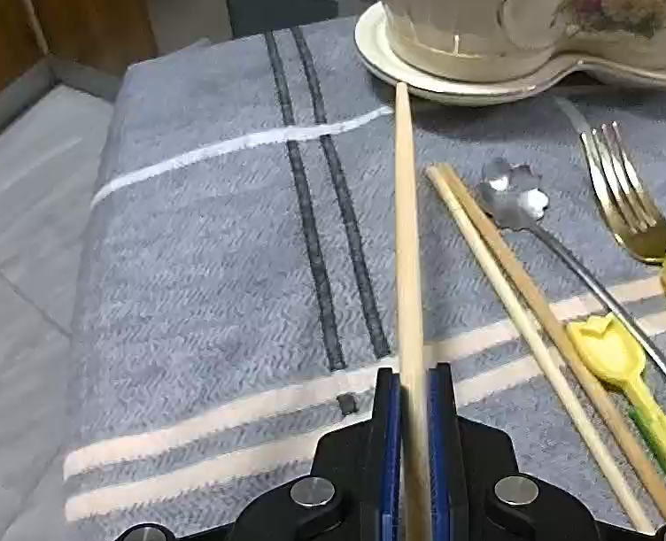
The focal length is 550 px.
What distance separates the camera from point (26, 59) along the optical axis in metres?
1.072

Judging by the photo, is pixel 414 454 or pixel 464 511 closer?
pixel 464 511

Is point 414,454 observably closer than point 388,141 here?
Yes

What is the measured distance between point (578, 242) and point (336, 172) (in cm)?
9.6

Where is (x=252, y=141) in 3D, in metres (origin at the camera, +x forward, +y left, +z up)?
(0.224, 0.035, 0.054)

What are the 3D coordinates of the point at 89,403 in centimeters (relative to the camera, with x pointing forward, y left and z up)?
(16.0, 8.0, -4.2)

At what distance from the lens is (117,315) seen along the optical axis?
0.179 m

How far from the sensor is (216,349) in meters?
0.168

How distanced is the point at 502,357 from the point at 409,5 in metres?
0.135

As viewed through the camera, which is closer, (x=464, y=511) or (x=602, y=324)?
(x=464, y=511)

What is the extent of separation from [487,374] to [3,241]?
3.328 feet

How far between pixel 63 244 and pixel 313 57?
31.17 inches

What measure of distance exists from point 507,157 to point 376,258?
7.4cm

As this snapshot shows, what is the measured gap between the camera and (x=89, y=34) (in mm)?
955

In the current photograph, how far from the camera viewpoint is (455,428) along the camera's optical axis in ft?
0.307

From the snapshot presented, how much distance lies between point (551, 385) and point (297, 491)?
0.329 feet

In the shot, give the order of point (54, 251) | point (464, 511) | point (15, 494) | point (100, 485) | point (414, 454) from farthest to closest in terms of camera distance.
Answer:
point (54, 251), point (15, 494), point (100, 485), point (414, 454), point (464, 511)

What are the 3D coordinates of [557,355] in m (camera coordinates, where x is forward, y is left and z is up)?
(0.158, -0.069, -0.027)

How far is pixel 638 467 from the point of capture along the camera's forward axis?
0.131 metres

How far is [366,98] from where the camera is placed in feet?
0.779

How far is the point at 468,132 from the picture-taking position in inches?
8.71

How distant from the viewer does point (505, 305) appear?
17.0 cm

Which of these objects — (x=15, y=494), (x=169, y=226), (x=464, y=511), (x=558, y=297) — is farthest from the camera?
(x=15, y=494)
